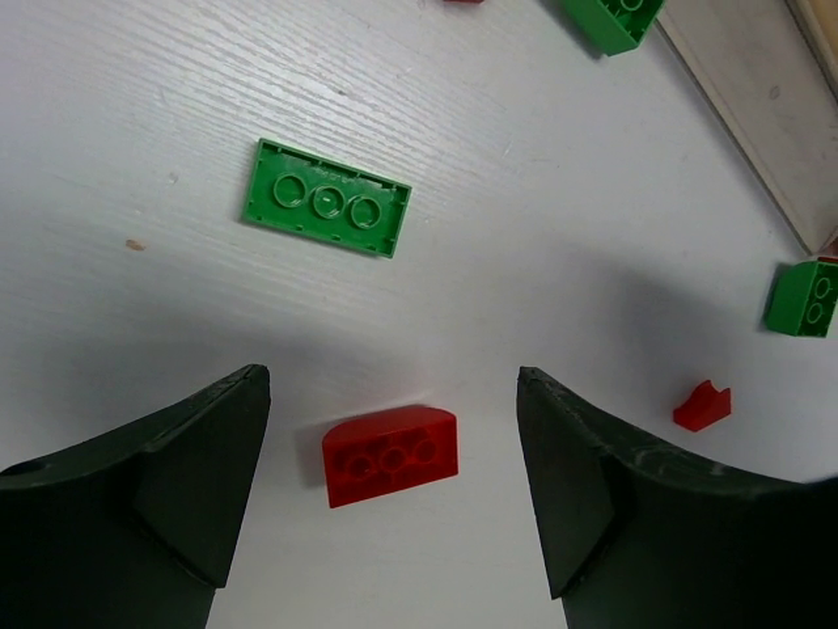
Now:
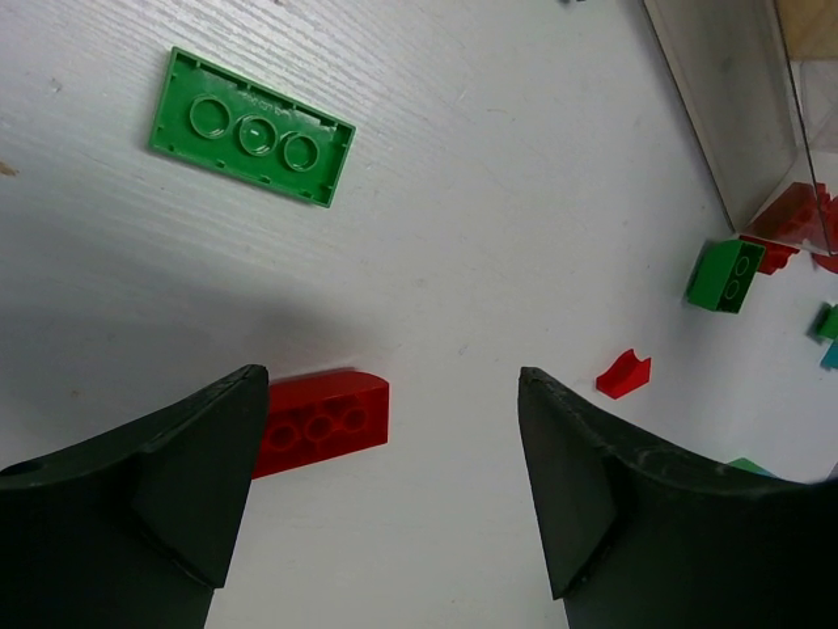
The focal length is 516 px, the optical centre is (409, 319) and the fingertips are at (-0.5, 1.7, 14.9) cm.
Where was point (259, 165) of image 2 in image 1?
[331, 226]
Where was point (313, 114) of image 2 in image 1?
[375, 180]
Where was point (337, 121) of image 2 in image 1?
[395, 183]
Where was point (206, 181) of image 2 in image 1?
[288, 243]
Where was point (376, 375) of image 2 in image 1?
[444, 409]
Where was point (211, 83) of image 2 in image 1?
[290, 163]
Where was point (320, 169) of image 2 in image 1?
[382, 225]
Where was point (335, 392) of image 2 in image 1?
[406, 425]
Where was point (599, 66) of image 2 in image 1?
[638, 110]
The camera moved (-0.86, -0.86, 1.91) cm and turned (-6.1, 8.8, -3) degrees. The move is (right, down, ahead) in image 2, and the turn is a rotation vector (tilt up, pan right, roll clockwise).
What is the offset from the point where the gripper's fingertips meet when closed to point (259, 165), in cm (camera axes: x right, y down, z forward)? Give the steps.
Same point in image 1: (331, 226)
Lens distortion: small
With the camera's turn undone = (331, 226) rotated by (6.1, -8.8, 3) degrees = (251, 157)
Disparity in x = 251 − 259 = -8 px, too small to triangulate
Depth by eye ≈ 18.4 cm
Right of the camera = (x − centre x) × depth ÷ focal length = (259 − 409) × 18.4 ÷ 516 = -5.3 cm
Down from the camera = (y − centre y) × depth ÷ focal length = (165 − 319) × 18.4 ÷ 516 = -5.5 cm
Offset = (right, down, depth) − fingertips = (-5.3, -5.5, 18.4) − (-0.5, 1.7, 14.9) = (-4.8, -7.2, 3.5) cm
Between the fingers? no
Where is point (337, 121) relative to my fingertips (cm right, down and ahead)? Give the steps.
Same point in image 1: (395, 183)
Lens distortion: small
With the camera's turn undone = (395, 183) rotated by (6.1, -8.8, 3) degrees = (322, 117)
Disparity in x = 322 − 337 = -15 px
Pixels from centre = 322 − 409 = -87 px
Depth = (focal length × move right − pixels from centre × move ahead) ÷ disparity = (516 × (-0.86) − (-87) × 1.91) ÷ (-15) = (-443.76 − (-166.17)) ÷ (-15) = -277.59 ÷ (-15) = 18.5 cm
Right of the camera = (x − centre x) × depth ÷ focal length = (337 − 409) × 18.5 ÷ 516 = -2.6 cm
Down from the camera = (y − centre y) × depth ÷ focal length = (121 − 319) × 18.5 ÷ 516 = -7.1 cm
Offset = (right, down, depth) − fingertips = (-2.6, -7.1, 18.5) − (-0.5, 1.7, 14.9) = (-2.1, -8.8, 3.6) cm
Between the fingers? no
